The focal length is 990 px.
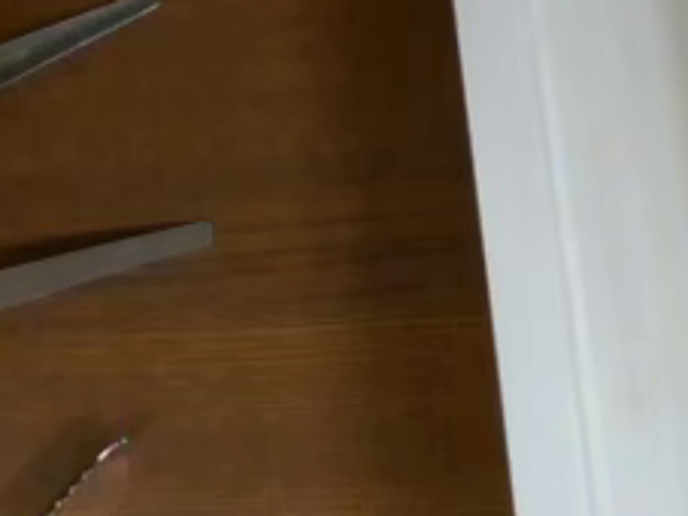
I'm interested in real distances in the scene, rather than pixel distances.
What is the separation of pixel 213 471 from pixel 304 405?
3.0 centimetres

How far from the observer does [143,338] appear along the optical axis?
28.4 cm

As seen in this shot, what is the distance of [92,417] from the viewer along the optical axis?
0.284 m

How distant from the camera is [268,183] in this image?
28.4 centimetres

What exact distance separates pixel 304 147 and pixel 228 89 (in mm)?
28

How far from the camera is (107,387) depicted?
284mm

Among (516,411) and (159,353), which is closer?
(516,411)

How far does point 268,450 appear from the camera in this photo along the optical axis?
0.913 ft

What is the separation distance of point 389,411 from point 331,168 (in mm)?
70

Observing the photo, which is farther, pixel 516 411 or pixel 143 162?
pixel 143 162

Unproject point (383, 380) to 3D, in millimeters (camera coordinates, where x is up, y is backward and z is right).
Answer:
(-34, -276, 12)

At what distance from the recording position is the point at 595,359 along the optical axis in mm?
271

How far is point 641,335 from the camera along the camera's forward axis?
27.0 centimetres

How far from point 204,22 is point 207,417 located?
0.112 m

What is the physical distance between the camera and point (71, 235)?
0.288 metres

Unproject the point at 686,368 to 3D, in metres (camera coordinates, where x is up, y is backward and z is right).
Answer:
(-0.031, -0.268, 0.096)

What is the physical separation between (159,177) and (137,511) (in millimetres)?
92

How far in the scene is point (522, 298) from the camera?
22.6 centimetres

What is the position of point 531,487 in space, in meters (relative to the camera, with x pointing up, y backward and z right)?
(-0.051, -0.220, 0.042)

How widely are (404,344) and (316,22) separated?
9.6 cm
